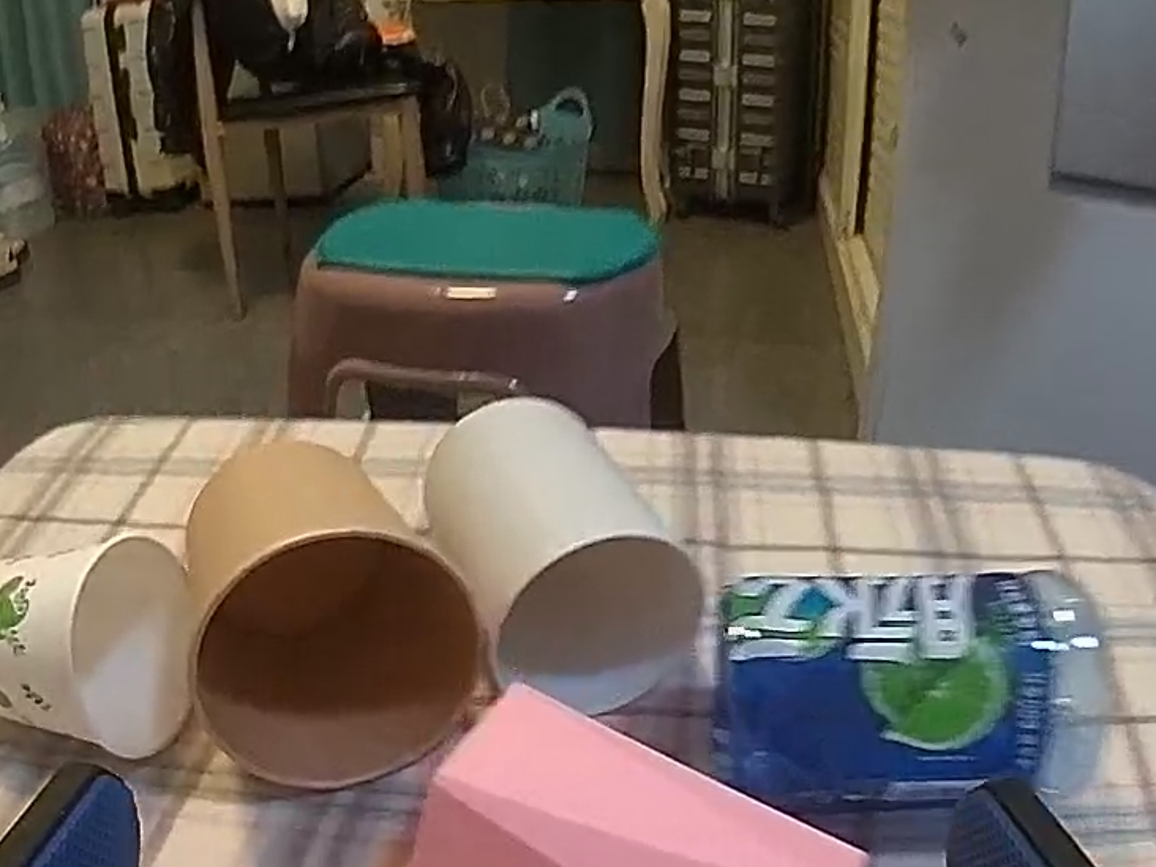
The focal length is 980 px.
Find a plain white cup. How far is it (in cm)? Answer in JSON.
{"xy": [588, 593], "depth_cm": 29.6}
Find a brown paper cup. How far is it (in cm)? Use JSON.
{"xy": [332, 629], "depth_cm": 34.2}
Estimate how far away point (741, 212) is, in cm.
240.6
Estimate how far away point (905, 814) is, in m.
0.269
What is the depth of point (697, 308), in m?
1.910
